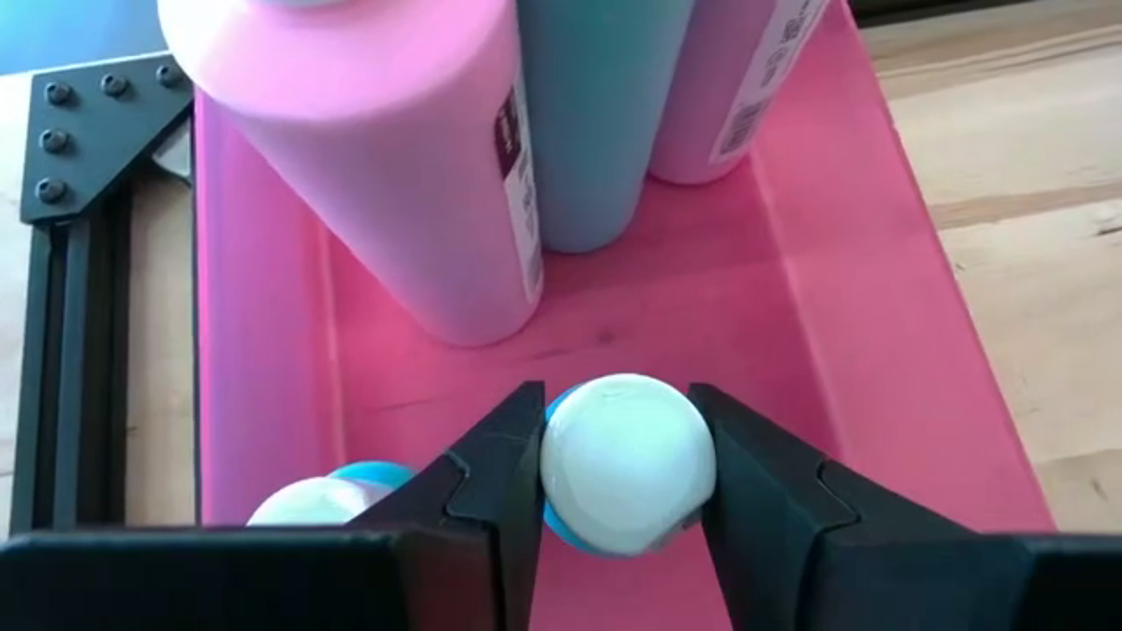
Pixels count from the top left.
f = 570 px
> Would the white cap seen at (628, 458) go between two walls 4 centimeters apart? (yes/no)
yes
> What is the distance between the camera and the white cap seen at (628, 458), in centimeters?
8.7 centimeters
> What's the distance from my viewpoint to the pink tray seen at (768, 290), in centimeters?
20.6 centimeters
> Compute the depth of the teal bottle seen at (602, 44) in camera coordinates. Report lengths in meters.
0.105 meters
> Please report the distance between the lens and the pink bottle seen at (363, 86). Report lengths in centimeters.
7.1 centimeters
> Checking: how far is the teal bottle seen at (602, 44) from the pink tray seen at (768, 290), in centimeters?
12.8 centimeters
